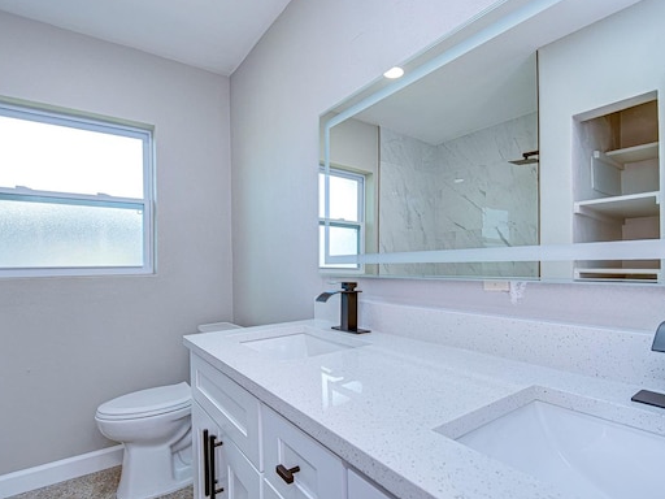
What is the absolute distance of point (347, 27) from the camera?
152 cm

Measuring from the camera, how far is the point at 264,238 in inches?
85.4

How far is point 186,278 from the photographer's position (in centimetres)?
242

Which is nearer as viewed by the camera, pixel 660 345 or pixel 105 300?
pixel 660 345

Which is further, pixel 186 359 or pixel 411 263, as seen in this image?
pixel 186 359

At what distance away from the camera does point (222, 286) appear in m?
2.57

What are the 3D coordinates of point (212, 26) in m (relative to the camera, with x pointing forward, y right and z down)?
(2.11, -0.68, -1.26)

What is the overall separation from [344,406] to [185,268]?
2.04 metres

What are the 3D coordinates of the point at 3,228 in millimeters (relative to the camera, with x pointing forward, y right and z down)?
(2002, -1764, -112)

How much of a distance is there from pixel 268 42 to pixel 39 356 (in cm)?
214

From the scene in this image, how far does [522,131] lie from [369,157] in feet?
2.02

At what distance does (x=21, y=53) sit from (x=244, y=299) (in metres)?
1.78

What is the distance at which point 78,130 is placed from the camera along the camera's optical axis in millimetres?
2226

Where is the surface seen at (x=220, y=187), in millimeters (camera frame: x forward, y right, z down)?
(2587, -785, -430)

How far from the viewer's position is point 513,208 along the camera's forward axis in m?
0.93

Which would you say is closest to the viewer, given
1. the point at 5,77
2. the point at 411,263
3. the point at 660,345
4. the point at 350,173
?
the point at 660,345

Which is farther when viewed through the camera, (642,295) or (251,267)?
(251,267)

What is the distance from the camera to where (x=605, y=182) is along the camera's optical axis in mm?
758

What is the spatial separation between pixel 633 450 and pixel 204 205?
8.04 feet

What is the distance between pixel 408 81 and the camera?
124 centimetres

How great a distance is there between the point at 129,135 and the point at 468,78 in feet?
7.03

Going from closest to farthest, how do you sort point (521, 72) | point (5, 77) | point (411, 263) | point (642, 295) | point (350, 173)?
point (642, 295), point (521, 72), point (411, 263), point (350, 173), point (5, 77)

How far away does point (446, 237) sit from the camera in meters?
1.11
